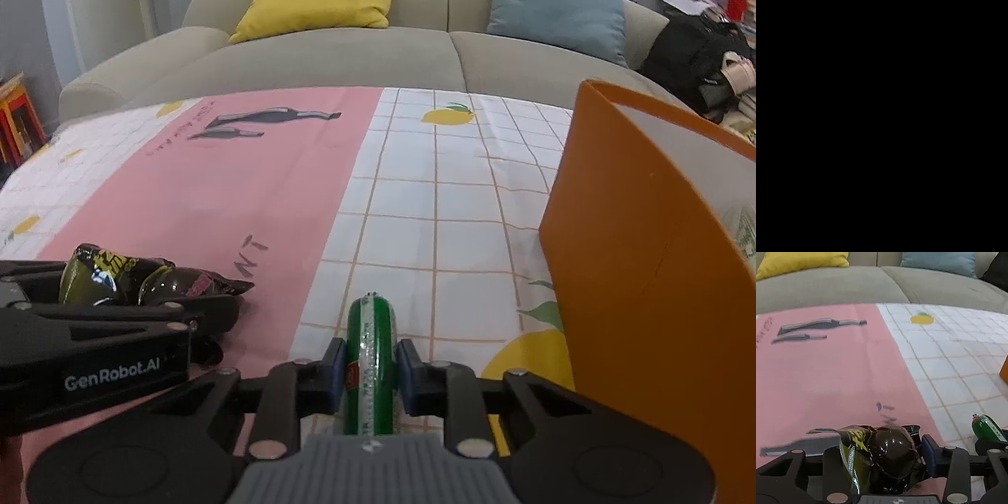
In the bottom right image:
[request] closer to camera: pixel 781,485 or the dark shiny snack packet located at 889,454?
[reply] Pixel 781,485.
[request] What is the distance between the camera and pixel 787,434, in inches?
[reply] Roughly 7.2 inches.
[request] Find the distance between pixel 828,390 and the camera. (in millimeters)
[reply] Roughly 236 millimeters.
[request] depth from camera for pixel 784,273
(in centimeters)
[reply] Roughly 73.8 centimeters.
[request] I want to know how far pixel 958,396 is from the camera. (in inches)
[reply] Roughly 9.5 inches.
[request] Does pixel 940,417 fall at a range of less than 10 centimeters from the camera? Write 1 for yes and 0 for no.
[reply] 0
